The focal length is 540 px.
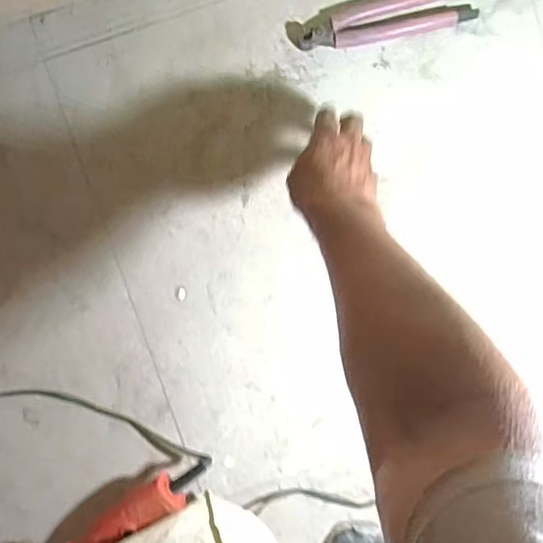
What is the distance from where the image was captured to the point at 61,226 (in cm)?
68.3

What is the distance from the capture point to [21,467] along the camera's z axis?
69.5 cm

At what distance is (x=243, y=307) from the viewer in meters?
0.685

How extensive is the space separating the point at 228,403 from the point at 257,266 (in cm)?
18.1

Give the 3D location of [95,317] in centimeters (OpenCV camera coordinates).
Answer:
(-22.4, 5.8, 68.7)

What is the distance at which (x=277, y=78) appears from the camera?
0.662m

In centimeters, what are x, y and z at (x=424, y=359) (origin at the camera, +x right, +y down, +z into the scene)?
(8.3, 4.8, 29.3)

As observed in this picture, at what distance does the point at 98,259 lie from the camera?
0.686 meters

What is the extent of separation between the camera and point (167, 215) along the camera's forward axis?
673 millimetres

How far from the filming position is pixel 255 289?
2.240ft

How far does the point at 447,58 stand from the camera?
26.47 inches

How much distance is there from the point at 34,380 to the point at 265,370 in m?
0.293

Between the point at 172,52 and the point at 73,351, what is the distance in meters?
0.393

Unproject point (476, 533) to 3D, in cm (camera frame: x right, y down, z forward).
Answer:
(7.4, 9.5, 19.6)

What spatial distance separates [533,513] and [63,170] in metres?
0.632

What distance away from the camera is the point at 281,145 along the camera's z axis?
26.08 inches

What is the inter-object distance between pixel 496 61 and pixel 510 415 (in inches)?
22.66

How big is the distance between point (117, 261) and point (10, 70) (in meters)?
0.268
